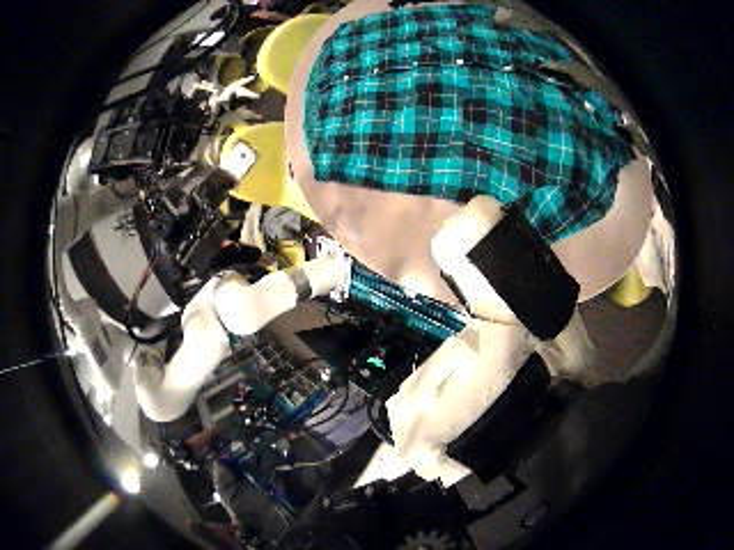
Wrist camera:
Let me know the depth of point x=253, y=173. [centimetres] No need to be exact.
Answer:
78 centimetres
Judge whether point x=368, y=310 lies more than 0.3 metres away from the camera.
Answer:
yes
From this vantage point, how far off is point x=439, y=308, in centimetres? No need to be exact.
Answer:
37 centimetres
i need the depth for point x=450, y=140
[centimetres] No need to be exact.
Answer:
19 centimetres
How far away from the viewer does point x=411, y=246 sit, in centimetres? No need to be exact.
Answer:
29 centimetres
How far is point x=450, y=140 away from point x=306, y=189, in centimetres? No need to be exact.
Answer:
35 centimetres
